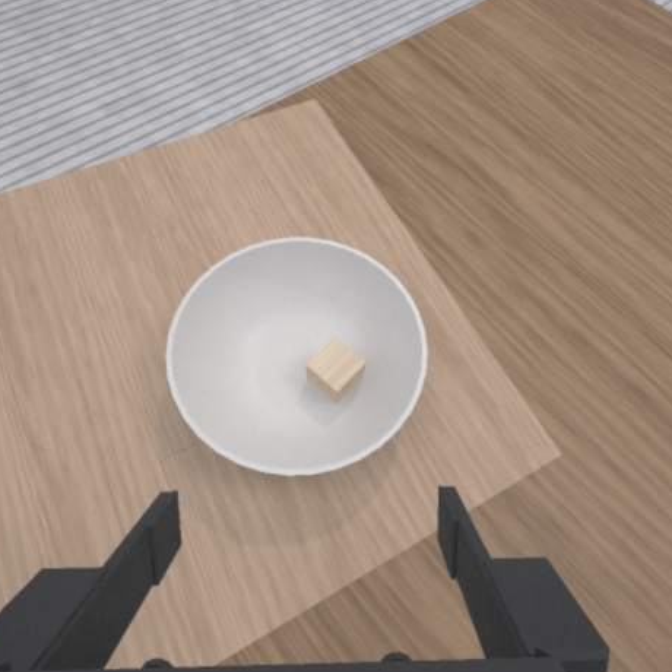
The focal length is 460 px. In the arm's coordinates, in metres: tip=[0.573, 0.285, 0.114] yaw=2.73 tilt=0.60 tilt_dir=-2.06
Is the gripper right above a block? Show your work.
Block: pixel (335, 370)
Spot straight below the gripper: (313, 536)
Offset right in the picture ≈ 0.013 m
Offset up in the picture ≈ 0.097 m
Picture right, in the arm's axes = (cos(yaw), sin(yaw)) = (cos(2.73), sin(2.73)) = (-0.916, 0.400)
Picture up, in the arm's axes = (-sin(yaw), cos(yaw)) = (-0.400, -0.916)
Move = offset right × picture right + offset up × picture up = 0.013 × (-0.916, 0.400) + 0.097 × (-0.400, -0.916) = (-0.051, -0.084) m
New position = tip + move = (0.573, 0.285) + (-0.051, -0.084) = (0.522, 0.201) m
Distance to move = √((-0.051)² + (-0.084)²) = 0.098 m
Lined up (within 0.02 m)? 0.098 ≥ 0.02, so no
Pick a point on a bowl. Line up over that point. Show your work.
Bowl: pixel (268, 346)
Spot straight below the gripper: (313, 536)
Offset right in the picture ≈ -0.034 m
Offset up in the picture ≈ 0.126 m
Picture right, in the arm's axes = (cos(yaw), sin(yaw)) = (cos(2.73), sin(2.73)) = (-0.916, 0.400)
Picture up, in the arm's axes = (-sin(yaw), cos(yaw)) = (-0.400, -0.916)
Move = offset right × picture right + offset up × picture up = -0.034 × (-0.916, 0.400) + 0.126 × (-0.400, -0.916) = (-0.019, -0.129) m
New position = tip + move = (0.573, 0.285) + (-0.019, -0.129) = (0.554, 0.156) m
Distance to move = √((-0.019)² + (-0.129)²) = 0.130 m
Already lined up (within 0.02 m)? 0.130 ≥ 0.02, so no
